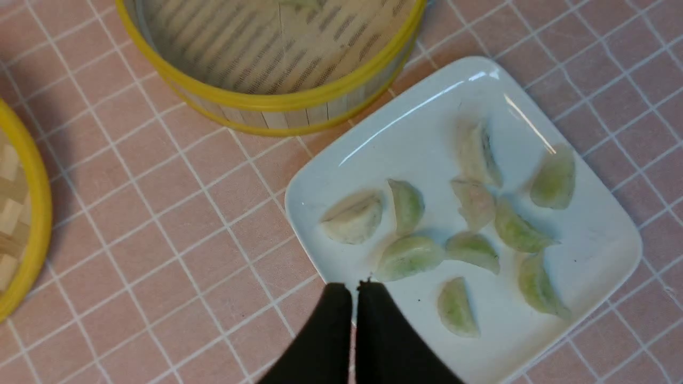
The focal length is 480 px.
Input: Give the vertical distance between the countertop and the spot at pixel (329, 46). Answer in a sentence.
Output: Its height is 1.1 inches.
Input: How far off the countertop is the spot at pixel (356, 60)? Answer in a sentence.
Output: It's 1.1 inches up.
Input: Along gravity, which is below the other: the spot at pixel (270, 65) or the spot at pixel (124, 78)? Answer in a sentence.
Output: The spot at pixel (124, 78) is lower.
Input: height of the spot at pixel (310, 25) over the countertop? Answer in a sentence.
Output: It's 1.1 inches up.
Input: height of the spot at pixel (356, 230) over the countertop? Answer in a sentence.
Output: Its height is 1.1 inches.
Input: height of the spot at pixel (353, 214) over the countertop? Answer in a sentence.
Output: Its height is 1.1 inches.
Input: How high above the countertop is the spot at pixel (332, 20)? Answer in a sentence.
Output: Its height is 1.1 inches.
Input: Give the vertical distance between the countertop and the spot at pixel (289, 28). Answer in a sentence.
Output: It's 1.1 inches up.
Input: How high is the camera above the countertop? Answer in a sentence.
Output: It's 16.4 inches up.
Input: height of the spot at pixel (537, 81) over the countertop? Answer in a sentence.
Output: Its height is 0.0 inches.
